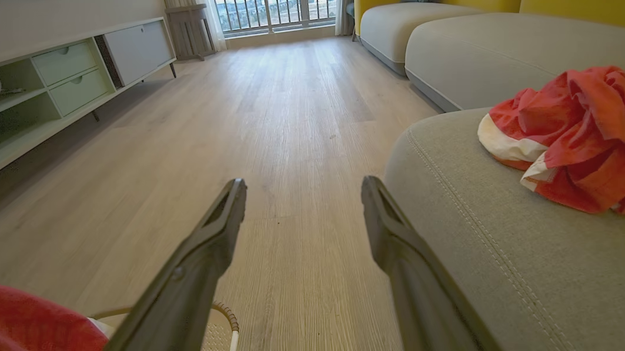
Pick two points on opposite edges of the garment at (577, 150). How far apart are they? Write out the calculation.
Actual span ≈ 13.0 cm
Edge pixels: (577, 72), (577, 209)
Span in pixels = 209 - 72 = 137 px
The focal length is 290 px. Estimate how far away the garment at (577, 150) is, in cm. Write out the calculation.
Depth = focal length × actual span / span in pixels = 290 × 13.0 / 137 = 27.5 cm
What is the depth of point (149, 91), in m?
2.42
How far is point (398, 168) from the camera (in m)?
0.50
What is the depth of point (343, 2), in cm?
352.6
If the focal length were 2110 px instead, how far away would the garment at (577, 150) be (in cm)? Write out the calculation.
Depth = focal length × actual span / span in pixels = 2110 × 13.0 / 137 = 200.2 cm
